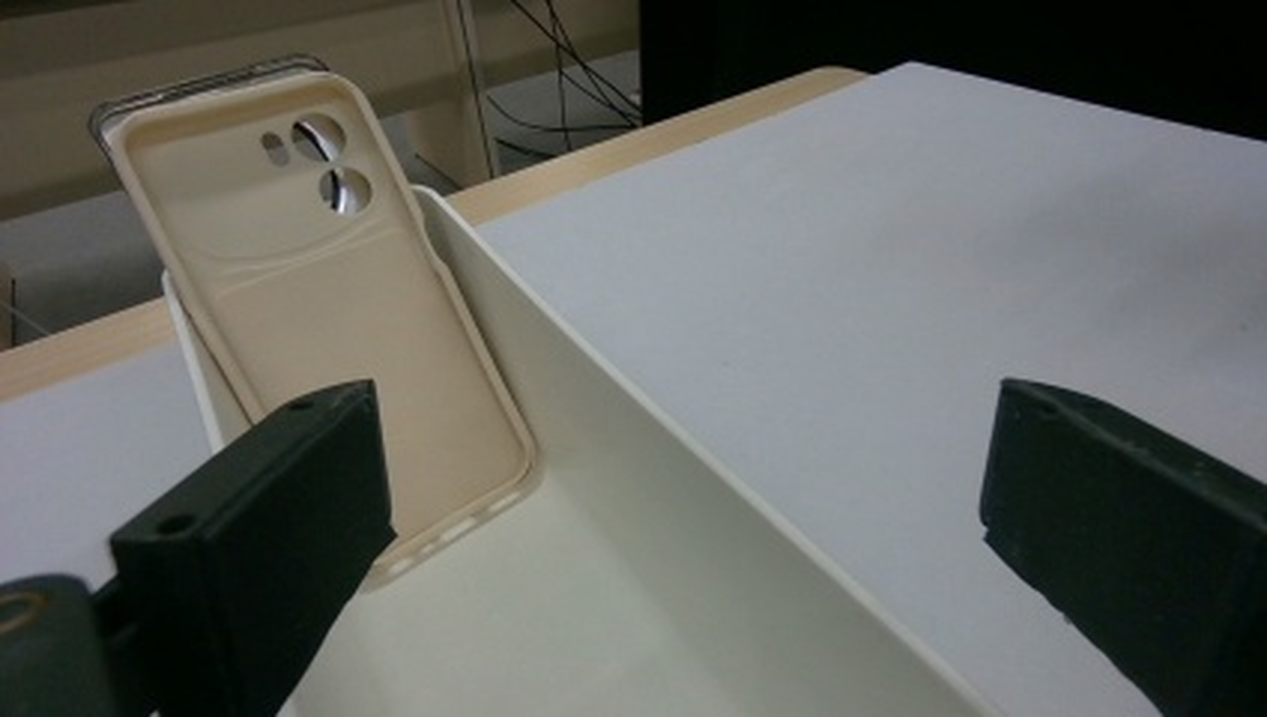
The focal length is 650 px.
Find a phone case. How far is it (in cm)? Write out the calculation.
Location: (249, 150)
Edges: (211, 78), (444, 543)
Size in pixels = sqrt((444 - 211)^2 + (543 - 78)^2) = 520 px
Physical size ≈ 18.3 cm
Distance = focal length * physical size / size in pixels = 650 * 18.3 / 520 = 22.9 cm
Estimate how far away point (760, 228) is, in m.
0.409
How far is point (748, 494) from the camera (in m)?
0.138
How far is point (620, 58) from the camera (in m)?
2.030
